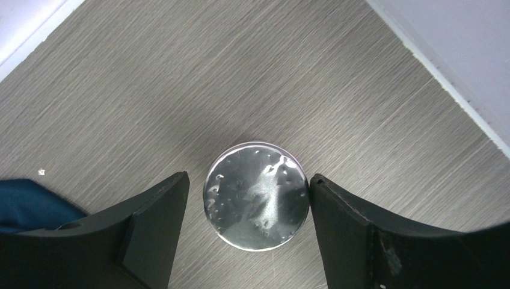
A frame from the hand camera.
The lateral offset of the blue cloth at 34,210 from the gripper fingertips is 0.228 meters left.
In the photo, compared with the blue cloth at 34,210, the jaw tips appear higher.
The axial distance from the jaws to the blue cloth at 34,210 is 0.043 meters.
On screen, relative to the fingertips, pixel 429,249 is lower.
